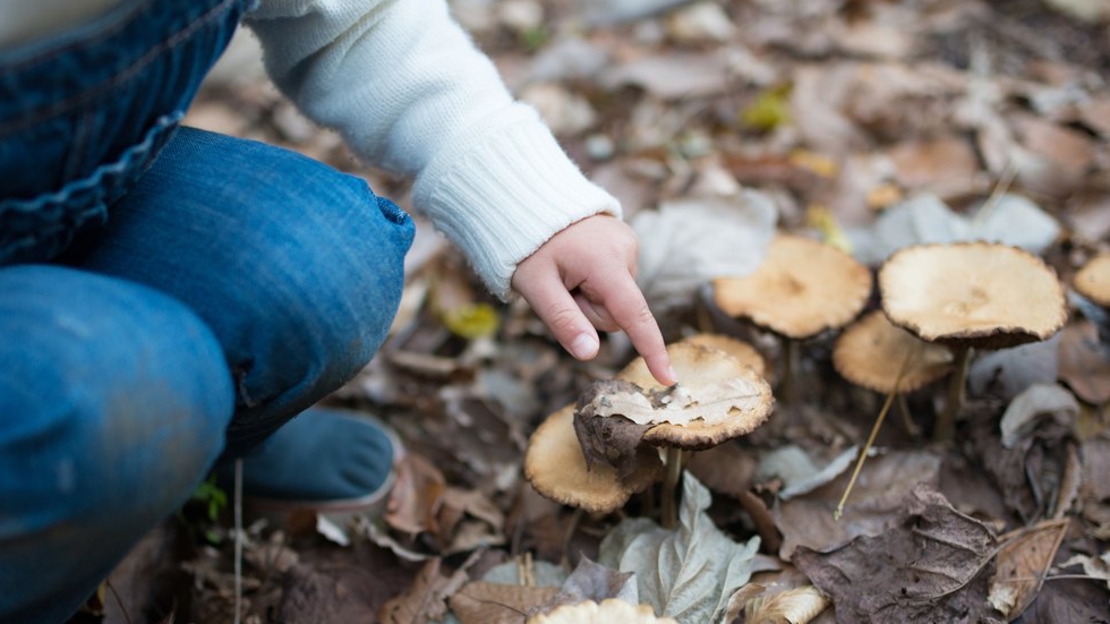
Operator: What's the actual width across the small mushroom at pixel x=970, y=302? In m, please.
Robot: 0.081
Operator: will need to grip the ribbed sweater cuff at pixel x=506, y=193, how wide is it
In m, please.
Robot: 0.069
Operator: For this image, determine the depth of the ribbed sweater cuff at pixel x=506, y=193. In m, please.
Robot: 0.554
